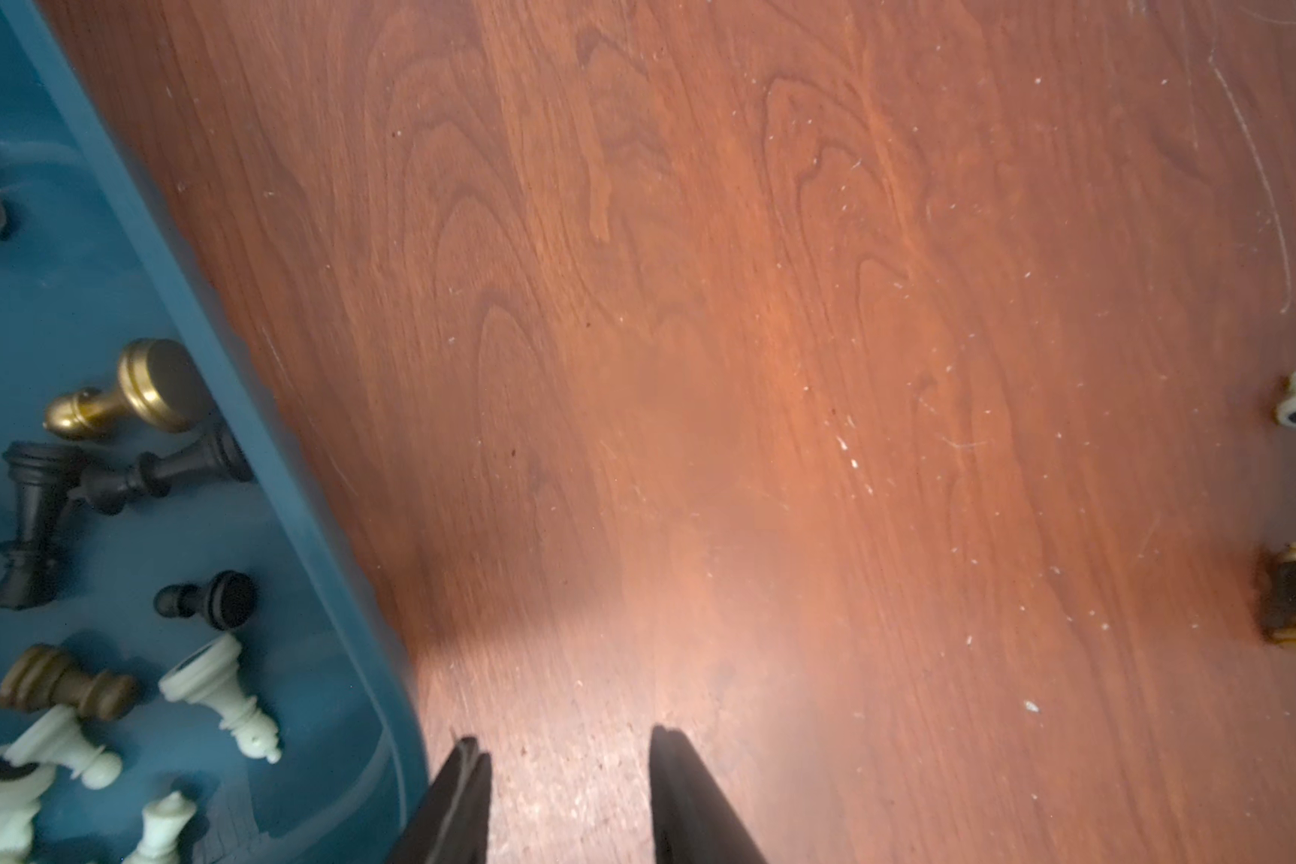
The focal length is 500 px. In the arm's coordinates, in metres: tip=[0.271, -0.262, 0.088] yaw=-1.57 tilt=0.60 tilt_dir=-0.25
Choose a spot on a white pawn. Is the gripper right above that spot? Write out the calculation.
White pawn: at (52, 743)
Where the gripper would land: (541, 643)
Error right in the image ≈ -0.134 m
Error up in the image ≈ -0.016 m
Image right, in the arm's axes = (cos(yaw), sin(yaw)) = (cos(-1.57), sin(-1.57)) = (0.001, -1.000)
Image up, in the arm's axes = (-sin(yaw), cos(yaw)) = (1.000, 0.001)
Move = error right · image right + error up · image up = -0.134 · (0.001, -1.000) + (-0.016) · (1.000, 0.001) = (-0.016, 0.134) m
Target = tip + move = (0.271, -0.262) + (-0.016, 0.134) = (0.255, -0.128) m
Distance to move = √((-0.016)² + 0.134²) = 0.135 m
Lined up (within 0.02 m)? 0.135 ≥ 0.02, so no
